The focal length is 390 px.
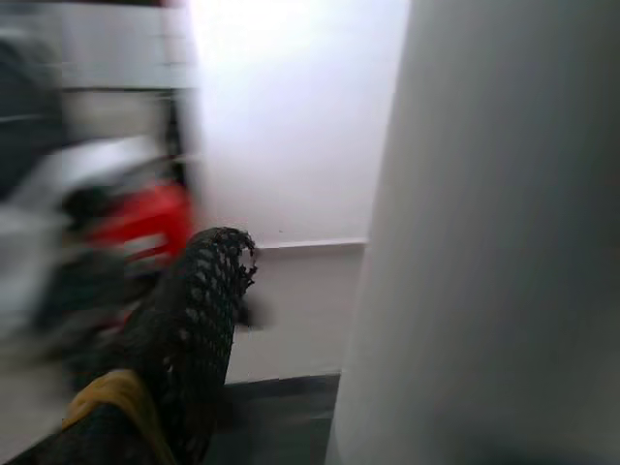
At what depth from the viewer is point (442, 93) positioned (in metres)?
0.147

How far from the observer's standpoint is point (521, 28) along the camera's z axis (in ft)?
0.403

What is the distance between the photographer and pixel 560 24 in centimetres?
11.7

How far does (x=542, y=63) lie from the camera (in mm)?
121

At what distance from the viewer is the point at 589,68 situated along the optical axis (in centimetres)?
11.5

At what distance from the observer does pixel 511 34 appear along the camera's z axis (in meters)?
0.125

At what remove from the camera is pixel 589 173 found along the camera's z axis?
0.125m

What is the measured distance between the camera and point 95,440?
12.1 centimetres

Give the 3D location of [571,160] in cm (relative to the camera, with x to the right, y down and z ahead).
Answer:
(8.3, -2.2, 12.5)

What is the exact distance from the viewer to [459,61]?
13.9 centimetres
